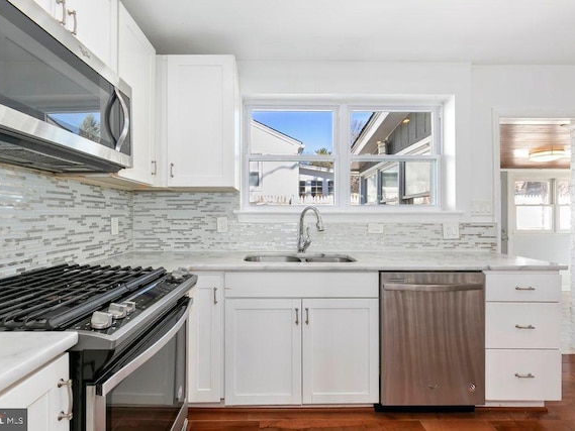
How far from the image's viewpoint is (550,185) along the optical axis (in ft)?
21.0

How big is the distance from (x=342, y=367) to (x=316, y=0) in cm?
202

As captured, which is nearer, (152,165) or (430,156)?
(152,165)

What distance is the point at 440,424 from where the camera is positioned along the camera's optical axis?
190 centimetres

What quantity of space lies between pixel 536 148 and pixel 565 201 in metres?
2.16

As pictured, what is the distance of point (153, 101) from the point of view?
209cm

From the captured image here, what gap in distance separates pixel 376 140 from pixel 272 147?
0.84 m

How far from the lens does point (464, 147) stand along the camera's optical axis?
2581mm

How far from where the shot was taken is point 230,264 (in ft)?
6.45

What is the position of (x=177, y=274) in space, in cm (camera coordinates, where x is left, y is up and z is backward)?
(53, -28, -164)

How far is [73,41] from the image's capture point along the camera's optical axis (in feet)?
3.62

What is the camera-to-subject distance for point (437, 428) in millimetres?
1867

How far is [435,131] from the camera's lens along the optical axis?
8.99 ft

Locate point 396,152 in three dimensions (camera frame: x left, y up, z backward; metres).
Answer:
(-0.87, 0.50, -2.76)

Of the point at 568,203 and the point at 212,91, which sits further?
the point at 568,203

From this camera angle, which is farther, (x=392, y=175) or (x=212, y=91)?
(x=392, y=175)

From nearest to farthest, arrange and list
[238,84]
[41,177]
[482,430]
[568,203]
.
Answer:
1. [41,177]
2. [482,430]
3. [238,84]
4. [568,203]

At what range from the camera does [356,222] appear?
2.58 meters

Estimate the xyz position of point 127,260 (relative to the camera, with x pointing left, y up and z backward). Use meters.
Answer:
(0.98, -0.28, -2.08)

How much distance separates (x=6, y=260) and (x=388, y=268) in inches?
70.6

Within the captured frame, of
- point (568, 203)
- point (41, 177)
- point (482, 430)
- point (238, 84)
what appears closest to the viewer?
point (41, 177)

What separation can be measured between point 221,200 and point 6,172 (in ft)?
4.42

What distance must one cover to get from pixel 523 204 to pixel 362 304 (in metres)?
5.90
